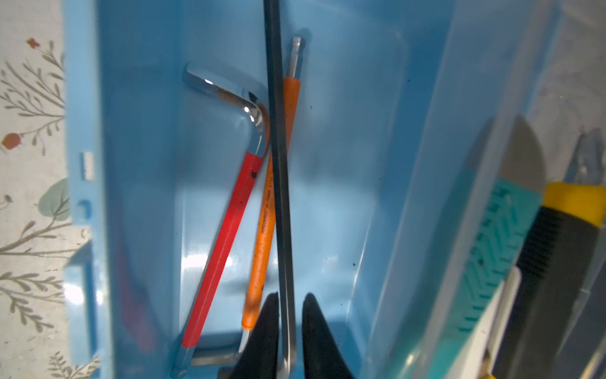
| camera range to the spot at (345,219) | 0.159m |
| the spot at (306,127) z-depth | 0.135m |
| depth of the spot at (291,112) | 0.126m |
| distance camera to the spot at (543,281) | 0.098m |
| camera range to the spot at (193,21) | 0.106m |
